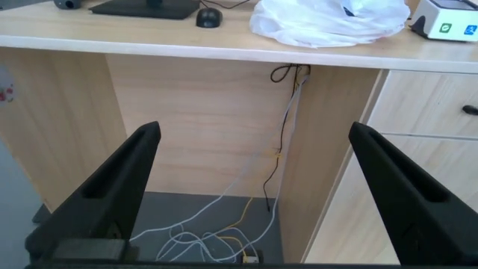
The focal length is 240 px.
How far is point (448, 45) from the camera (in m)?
0.46
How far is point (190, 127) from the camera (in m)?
1.06
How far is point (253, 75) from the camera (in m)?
0.89
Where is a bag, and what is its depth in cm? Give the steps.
Location: (328, 21)
Endpoints: (249, 24), (405, 24)
Apparent span = 405 - 249 = 156 px
True span ≈ 27.2 cm
Distance from the camera = focal length * true span / apparent span = 240 * 27.2 / 156 = 41.8 cm
